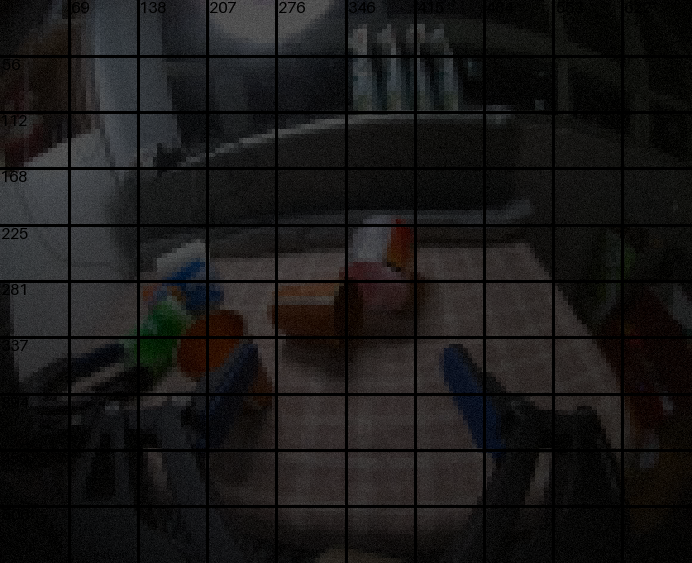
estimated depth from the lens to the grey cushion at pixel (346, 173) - 42.3 cm.
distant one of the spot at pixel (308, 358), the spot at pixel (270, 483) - The spot at pixel (308, 358).
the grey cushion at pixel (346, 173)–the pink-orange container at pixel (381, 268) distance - 23.1 cm.
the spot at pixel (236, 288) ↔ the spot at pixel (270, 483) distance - 30.1 cm.
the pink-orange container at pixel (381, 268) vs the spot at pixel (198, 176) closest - The pink-orange container at pixel (381, 268).
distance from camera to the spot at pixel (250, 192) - 45.7 cm.
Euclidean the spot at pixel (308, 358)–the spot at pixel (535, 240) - 48.4 cm.
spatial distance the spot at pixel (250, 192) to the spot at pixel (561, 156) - 58.9 cm.
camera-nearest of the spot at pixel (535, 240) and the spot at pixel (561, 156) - The spot at pixel (561, 156).
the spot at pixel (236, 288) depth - 39.6 cm.
